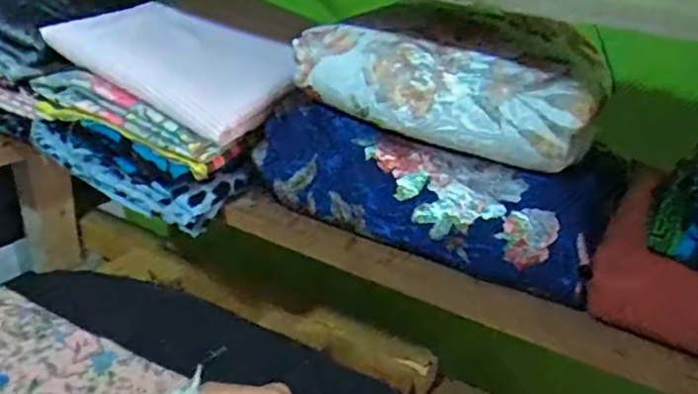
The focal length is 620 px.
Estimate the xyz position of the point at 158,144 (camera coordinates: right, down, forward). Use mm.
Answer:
(-161, -45, 526)

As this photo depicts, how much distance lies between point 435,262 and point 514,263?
2.50 inches

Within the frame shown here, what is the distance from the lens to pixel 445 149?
480 mm

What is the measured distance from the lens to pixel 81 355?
0.652 m

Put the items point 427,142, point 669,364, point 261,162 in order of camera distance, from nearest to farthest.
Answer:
1. point 669,364
2. point 427,142
3. point 261,162

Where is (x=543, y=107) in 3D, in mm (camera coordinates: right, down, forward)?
(134, -62, 430)

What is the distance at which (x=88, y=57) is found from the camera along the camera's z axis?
1.845ft

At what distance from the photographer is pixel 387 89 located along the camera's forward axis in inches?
18.61

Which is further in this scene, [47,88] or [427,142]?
[47,88]

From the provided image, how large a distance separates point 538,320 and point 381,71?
218mm

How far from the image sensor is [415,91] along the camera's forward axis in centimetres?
46.6

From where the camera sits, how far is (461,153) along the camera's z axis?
47.4cm

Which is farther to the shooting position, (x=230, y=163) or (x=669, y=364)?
(x=230, y=163)

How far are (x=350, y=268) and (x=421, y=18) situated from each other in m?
0.214

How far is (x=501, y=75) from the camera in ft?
1.472

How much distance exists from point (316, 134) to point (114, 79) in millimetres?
191

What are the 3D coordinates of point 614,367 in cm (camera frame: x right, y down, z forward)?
(18.3, 11.8, 43.0)

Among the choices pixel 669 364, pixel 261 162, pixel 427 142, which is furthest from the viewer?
pixel 261 162

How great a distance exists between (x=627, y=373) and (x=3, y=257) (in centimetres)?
81.4

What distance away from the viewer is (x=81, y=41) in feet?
1.860

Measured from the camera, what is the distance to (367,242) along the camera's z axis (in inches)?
20.09

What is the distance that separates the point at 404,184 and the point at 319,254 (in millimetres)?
100

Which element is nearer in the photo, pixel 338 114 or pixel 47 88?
pixel 338 114
